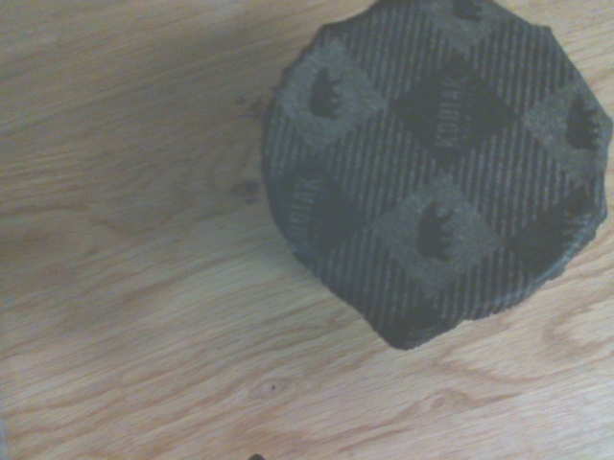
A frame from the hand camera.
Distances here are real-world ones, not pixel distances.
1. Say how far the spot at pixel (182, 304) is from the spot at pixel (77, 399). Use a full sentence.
The distance of the spot at pixel (182, 304) from the spot at pixel (77, 399) is about 5.4 cm.
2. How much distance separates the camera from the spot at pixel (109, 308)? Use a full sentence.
From where the picture was taken, the spot at pixel (109, 308) is about 23.9 cm away.
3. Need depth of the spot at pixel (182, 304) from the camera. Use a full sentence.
From the viewpoint of this photo, the spot at pixel (182, 304) is 23.9 cm away.
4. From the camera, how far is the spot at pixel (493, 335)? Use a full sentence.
The estimated depth of the spot at pixel (493, 335) from the camera is 23.6 cm.
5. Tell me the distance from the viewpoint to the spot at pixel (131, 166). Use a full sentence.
The range from the camera to the spot at pixel (131, 166) is 25.5 cm.
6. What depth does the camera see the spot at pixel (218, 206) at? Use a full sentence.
Relative to the camera, the spot at pixel (218, 206) sits at a depth of 24.9 cm.
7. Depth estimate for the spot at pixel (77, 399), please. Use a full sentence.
The spot at pixel (77, 399) is at a depth of 23.0 cm.
